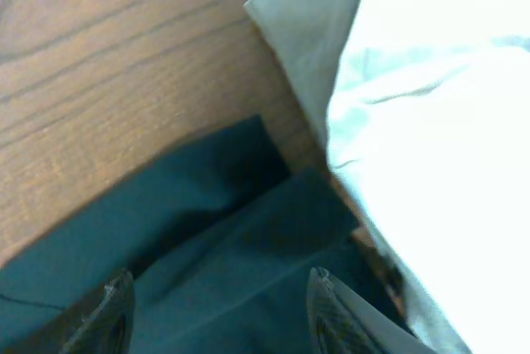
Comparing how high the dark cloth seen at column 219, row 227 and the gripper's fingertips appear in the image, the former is higher.
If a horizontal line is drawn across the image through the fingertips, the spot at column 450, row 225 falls above it.
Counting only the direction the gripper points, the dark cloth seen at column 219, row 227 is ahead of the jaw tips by 0.07 meters.
